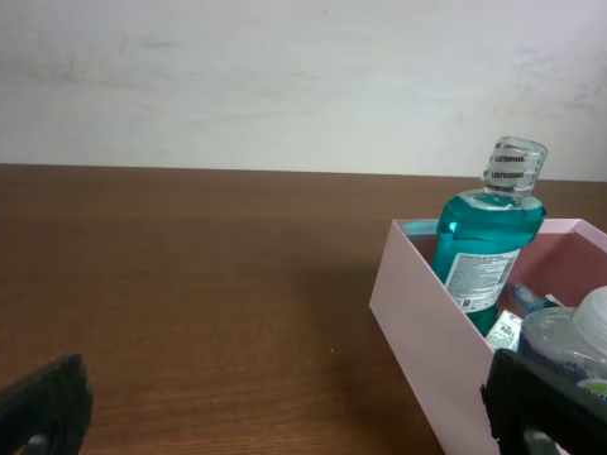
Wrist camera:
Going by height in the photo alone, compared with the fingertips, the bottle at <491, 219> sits higher.
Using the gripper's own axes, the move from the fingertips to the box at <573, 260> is 26.3 cm to the right, 12.3 cm down and 25.9 cm forward.
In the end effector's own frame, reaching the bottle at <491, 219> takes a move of 13.6 cm to the right, 4.5 cm down and 18.2 cm forward.
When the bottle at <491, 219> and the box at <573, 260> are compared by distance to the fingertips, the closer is the bottle.
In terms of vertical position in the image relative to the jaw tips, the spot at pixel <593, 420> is further down.
